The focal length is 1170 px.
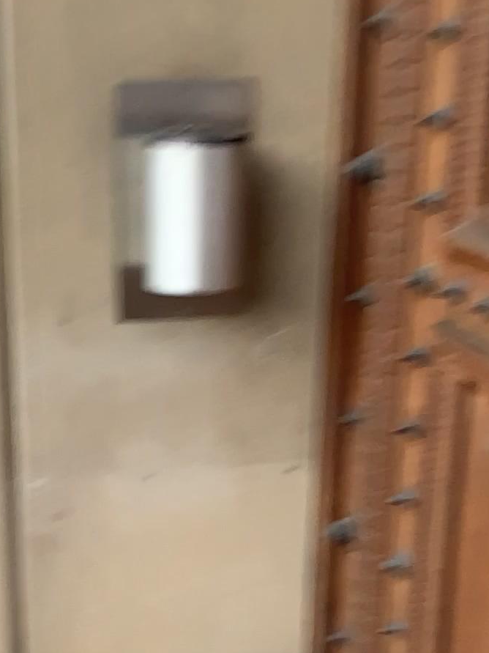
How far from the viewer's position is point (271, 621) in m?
1.99

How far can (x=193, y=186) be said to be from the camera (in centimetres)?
162

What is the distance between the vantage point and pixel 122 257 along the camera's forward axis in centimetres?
173

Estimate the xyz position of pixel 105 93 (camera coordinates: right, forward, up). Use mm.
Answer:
(-202, 1719, 336)

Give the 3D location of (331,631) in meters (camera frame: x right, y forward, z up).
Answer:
(0.15, 1.94, -0.51)

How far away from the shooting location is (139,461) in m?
1.86

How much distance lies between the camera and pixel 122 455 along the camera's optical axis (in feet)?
6.06

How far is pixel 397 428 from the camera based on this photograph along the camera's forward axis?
1654mm

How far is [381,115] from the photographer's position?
1677mm

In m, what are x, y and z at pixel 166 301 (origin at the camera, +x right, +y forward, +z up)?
(-0.12, 1.79, 0.04)

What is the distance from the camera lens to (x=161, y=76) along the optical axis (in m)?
1.74

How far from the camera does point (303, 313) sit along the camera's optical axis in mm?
1865
